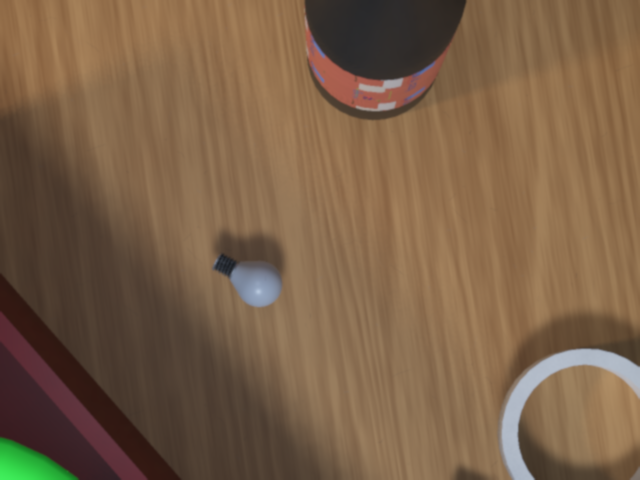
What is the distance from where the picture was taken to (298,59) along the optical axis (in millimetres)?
1021

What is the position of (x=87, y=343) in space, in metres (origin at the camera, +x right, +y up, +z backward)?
(-0.131, -0.058, -1.011)

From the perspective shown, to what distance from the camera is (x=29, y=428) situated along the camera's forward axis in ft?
3.297

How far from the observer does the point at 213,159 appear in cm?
101.7

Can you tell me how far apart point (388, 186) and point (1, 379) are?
9.55 inches

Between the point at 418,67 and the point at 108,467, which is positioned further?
the point at 108,467

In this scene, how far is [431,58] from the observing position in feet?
2.780

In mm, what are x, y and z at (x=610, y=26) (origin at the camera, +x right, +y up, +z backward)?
(165, 121, -1022)

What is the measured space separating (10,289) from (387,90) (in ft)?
0.808

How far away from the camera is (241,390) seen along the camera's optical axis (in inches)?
39.74

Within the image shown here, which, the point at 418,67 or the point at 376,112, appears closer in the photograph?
the point at 418,67

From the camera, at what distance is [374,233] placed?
1.015 m

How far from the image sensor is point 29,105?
3.344ft

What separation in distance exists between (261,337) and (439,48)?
24.5cm

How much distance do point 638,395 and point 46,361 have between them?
0.333 metres

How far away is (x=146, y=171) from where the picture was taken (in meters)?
1.017

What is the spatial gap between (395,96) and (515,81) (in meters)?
0.116

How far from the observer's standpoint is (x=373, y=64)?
83.1 cm

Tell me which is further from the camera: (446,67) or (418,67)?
(446,67)

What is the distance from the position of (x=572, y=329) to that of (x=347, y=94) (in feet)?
0.632

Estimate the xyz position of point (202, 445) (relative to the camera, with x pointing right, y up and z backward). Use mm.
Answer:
(-66, -115, -1007)
